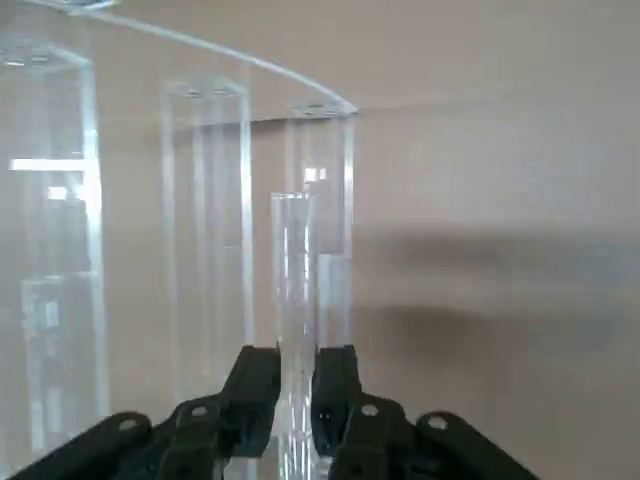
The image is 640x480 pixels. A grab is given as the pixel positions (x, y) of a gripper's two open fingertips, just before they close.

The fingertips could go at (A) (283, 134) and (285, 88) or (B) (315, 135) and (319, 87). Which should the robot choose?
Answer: B

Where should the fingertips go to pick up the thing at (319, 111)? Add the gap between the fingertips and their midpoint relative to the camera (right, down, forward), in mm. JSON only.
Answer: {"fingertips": [[317, 90], [317, 132]], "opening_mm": 35, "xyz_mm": [-4, -114, 332]}

